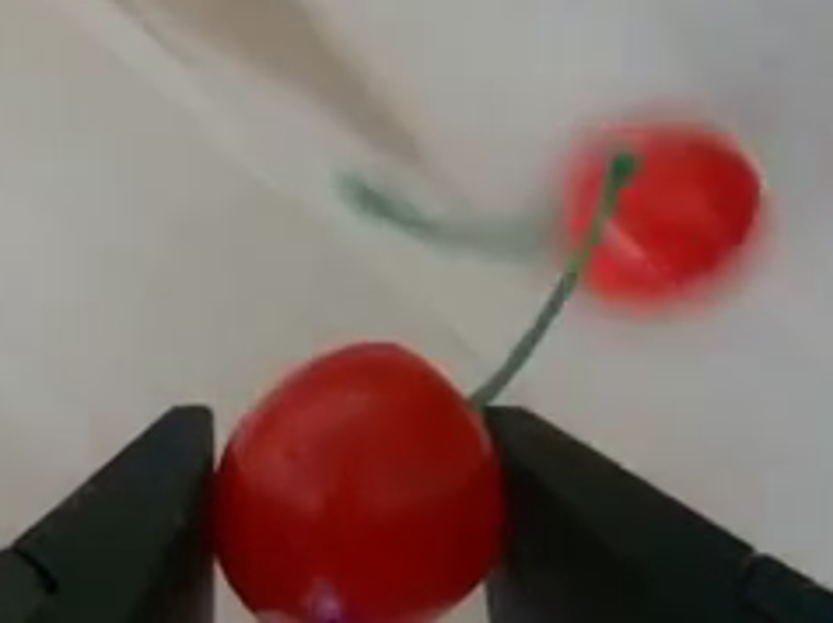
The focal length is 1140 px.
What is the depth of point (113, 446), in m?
0.162
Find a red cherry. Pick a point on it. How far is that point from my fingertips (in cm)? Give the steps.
Where the fingertips would meet: pixel (369, 469), depth ≈ 11.0 cm
Red cherry: pixel (362, 474), depth ≈ 9.2 cm
Ahead = object depth − fingertip depth = 9.2 − 11.0 = -1.8 cm
Right of the fingertips ≈ -0.2 cm
Down from the fingertips ≈ -0.3 cm
Total distance = √(ahead² + right² + down²) = √((-1.8)² + (-0.2)² + (-0.3)²) = 1.8 cm
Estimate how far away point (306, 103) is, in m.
0.168
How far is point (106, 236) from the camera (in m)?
0.167
